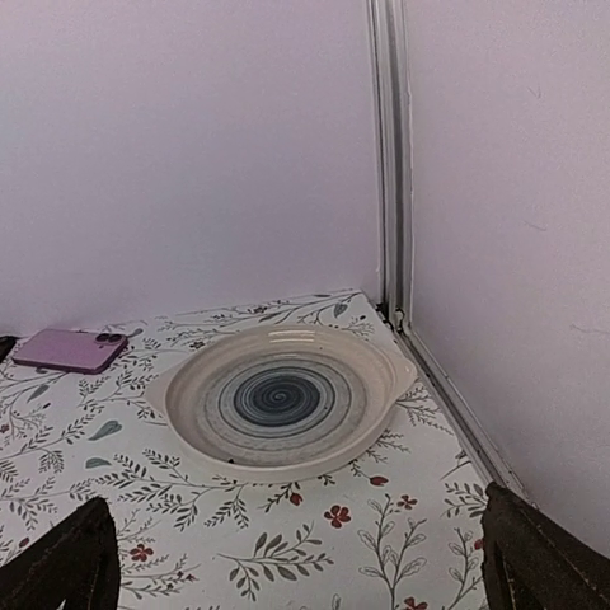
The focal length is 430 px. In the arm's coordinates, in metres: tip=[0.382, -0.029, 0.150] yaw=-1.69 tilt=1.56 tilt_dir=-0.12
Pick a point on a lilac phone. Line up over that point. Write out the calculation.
Lilac phone: at (61, 350)
Where the gripper would land: below the image
Error right in the image ≈ -0.282 m
Error up in the image ≈ 0.320 m
Image right, in the arm's axes = (cos(yaw), sin(yaw)) = (cos(-1.69), sin(-1.69)) = (-0.119, -0.993)
Image up, in the arm's axes = (-sin(yaw), cos(yaw)) = (0.993, -0.119)
Move = error right · image right + error up · image up = -0.282 · (-0.119, -0.993) + 0.320 · (0.993, -0.119) = (0.351, 0.242) m
Target = tip + move = (0.382, -0.029) + (0.351, 0.242) = (0.733, 0.213) m
Distance to move = √(0.351² + 0.242²) = 0.426 m
Already lined up (within 0.02 m)? 0.426 ≥ 0.02, so no
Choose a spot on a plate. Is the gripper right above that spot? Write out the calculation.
Plate: at (276, 403)
Where the gripper would land: below the image
Error right in the image ≈ -0.027 m
Error up in the image ≈ 0.210 m
Image right, in the arm's axes = (cos(yaw), sin(yaw)) = (cos(-1.69), sin(-1.69)) = (-0.119, -0.993)
Image up, in the arm's axes = (-sin(yaw), cos(yaw)) = (0.993, -0.119)
Move = error right · image right + error up · image up = -0.027 · (-0.119, -0.993) + 0.210 · (0.993, -0.119) = (0.212, 0.002) m
Target = tip + move = (0.382, -0.029) + (0.212, 0.002) = (0.594, -0.027) m
Distance to move = √(0.212² + 0.002²) = 0.212 m
Lined up (within 0.02 m)? 0.212 ≥ 0.02, so no
